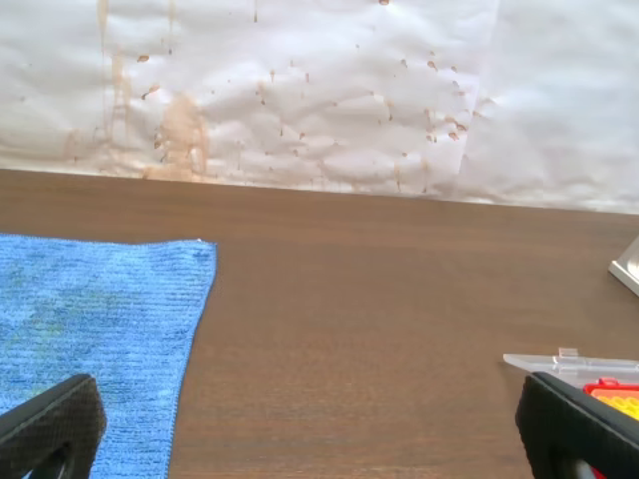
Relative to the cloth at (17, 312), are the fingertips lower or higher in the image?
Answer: Lower.
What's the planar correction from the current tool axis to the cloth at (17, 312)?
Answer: 24.2 cm to the left, 13.2 cm down.
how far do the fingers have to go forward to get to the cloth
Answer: 19.9 cm.
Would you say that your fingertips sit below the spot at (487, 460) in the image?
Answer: No.
